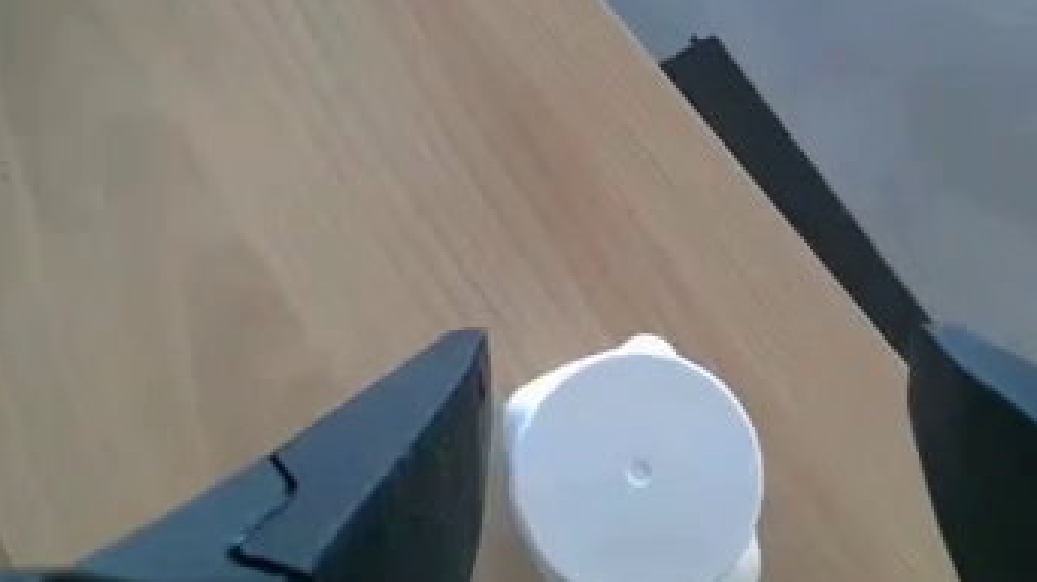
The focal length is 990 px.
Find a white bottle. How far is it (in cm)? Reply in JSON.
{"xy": [626, 425], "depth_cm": 15.4}
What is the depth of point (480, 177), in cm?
25.3
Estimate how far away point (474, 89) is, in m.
0.262
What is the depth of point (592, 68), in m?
0.267
